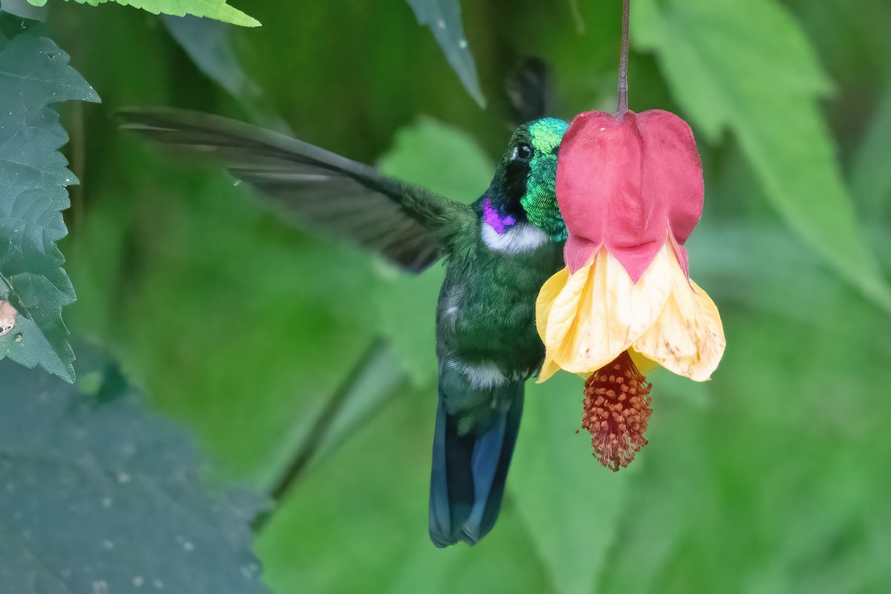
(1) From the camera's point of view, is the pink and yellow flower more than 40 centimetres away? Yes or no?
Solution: no
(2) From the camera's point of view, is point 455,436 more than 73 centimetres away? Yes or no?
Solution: no
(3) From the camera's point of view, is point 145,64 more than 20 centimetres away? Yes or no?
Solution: yes
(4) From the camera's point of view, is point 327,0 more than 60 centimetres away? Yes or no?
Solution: no
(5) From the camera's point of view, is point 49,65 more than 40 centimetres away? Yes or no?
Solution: no
